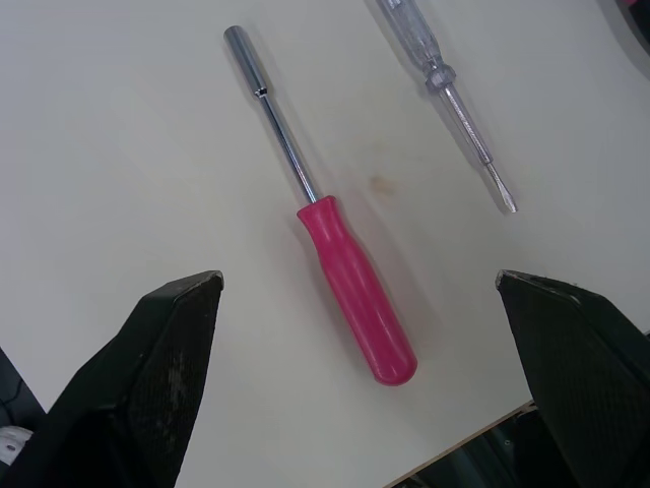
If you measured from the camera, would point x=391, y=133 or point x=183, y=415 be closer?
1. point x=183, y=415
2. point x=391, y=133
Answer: 1
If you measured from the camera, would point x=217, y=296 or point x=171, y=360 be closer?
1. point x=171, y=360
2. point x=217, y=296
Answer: 1
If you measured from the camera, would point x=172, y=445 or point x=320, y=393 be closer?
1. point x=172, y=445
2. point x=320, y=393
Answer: 1
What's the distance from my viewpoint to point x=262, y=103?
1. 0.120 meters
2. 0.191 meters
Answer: 2
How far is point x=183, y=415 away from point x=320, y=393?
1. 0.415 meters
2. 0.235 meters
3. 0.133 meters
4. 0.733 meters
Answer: 3
